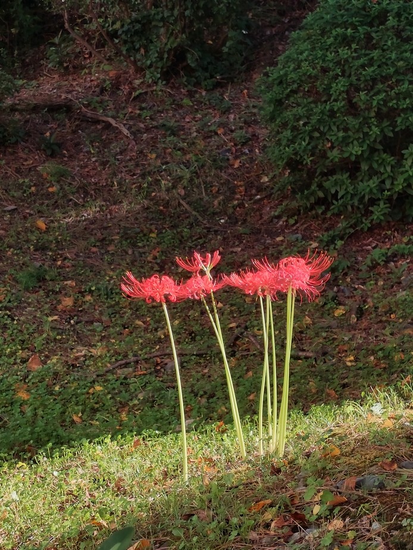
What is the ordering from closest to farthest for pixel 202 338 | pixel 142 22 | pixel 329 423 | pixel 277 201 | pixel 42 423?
pixel 329 423 < pixel 42 423 < pixel 202 338 < pixel 277 201 < pixel 142 22

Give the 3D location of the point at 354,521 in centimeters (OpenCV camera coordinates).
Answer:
(53, 89, 226)

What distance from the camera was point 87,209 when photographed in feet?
24.8

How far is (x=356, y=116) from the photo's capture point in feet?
19.5

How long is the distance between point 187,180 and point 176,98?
2.04 meters

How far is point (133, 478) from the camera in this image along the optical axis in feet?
10.8

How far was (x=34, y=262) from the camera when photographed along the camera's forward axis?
6742 mm

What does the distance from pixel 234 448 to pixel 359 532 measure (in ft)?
4.05

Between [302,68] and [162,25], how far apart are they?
3638 millimetres

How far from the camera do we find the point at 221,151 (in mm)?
8164

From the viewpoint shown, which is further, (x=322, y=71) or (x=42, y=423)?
(x=322, y=71)

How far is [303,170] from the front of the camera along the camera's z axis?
6496 millimetres

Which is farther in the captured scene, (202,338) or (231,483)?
(202,338)

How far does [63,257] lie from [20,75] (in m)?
5.01

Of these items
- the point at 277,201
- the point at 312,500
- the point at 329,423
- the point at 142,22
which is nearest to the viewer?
the point at 312,500

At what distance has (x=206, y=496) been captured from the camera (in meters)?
2.69

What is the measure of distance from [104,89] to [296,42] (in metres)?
3.88

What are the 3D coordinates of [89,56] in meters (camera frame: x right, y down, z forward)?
(-1.91, -3.57, 10.28)

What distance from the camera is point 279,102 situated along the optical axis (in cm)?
654

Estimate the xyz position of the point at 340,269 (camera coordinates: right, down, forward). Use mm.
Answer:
(1263, -56, 5941)

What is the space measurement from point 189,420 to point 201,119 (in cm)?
547

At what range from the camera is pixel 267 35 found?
33.0 ft

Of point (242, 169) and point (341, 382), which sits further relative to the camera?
point (242, 169)
